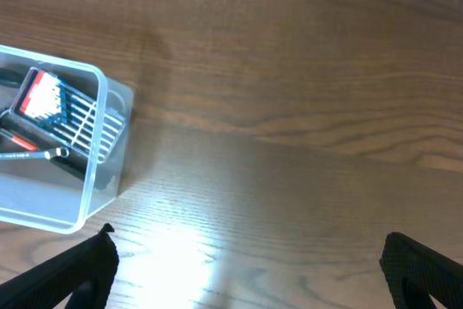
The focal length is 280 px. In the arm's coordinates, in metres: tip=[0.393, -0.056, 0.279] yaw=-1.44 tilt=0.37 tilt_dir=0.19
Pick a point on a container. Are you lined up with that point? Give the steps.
Container: pixel (31, 196)
Going straight down, the gripper lands at: (253, 166)
Gap right in the picture: about -0.319 m
Gap up in the picture: about -0.045 m
Picture right, in the arm's axes = (cos(yaw), sin(yaw)) = (cos(-1.44), sin(-1.44)) = (0.130, -0.991)
Picture up, in the arm's axes = (-sin(yaw), cos(yaw)) = (0.991, 0.130)
Move = gap right * picture right + gap up * picture up = -0.319 * (0.130, -0.991) + (-0.045) * (0.991, 0.130) = (-0.086, 0.310) m
Goal = tip + move = (0.393, -0.056) + (-0.086, 0.310) = (0.307, 0.254) m
Length of the move = sqrt((-0.086)^2 + 0.310^2) = 0.322 m
Lined up (within 0.02 m)? 0.322 >= 0.02, so no
